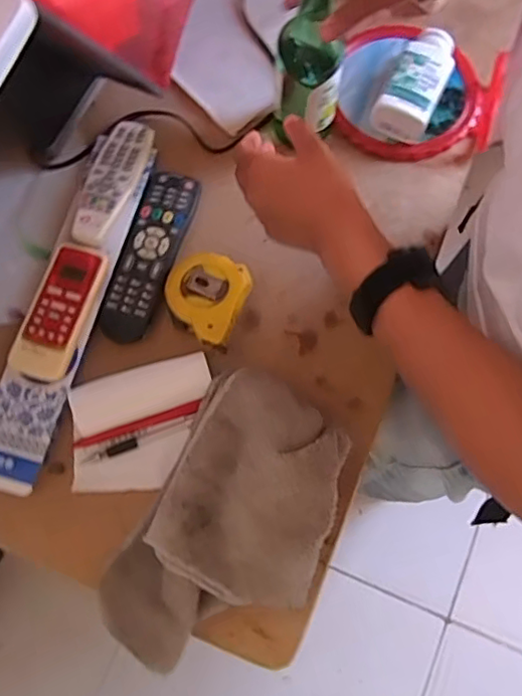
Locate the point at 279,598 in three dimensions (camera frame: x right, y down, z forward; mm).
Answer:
(15, 204, 478)

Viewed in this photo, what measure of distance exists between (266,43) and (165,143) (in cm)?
18.4

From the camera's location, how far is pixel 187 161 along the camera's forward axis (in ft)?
2.063

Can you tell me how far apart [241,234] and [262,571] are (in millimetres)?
333

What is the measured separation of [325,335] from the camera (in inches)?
23.02

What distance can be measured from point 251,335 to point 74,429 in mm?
191

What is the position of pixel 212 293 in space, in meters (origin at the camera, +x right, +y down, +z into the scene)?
(-0.046, -0.052, 0.558)

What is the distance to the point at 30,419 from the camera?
0.537 metres

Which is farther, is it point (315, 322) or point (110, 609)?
point (315, 322)

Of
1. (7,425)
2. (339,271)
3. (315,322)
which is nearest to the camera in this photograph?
(339,271)

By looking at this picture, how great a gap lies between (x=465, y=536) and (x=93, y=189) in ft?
3.470

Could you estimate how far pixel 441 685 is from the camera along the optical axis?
123.8 cm

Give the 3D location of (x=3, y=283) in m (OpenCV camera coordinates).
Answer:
(-0.274, -0.069, 0.621)

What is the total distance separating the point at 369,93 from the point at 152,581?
555 mm

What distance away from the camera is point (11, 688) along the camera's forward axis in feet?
4.471

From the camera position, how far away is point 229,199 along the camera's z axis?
0.624 meters

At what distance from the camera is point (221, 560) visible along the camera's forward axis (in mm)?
489

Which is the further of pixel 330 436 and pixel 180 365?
pixel 180 365

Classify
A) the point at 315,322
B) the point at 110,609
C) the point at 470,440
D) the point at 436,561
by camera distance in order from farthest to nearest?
1. the point at 436,561
2. the point at 315,322
3. the point at 110,609
4. the point at 470,440

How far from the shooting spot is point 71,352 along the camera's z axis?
0.549 m

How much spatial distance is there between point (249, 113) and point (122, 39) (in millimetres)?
175

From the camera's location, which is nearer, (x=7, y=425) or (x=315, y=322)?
(x=7, y=425)

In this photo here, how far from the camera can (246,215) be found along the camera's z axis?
625mm
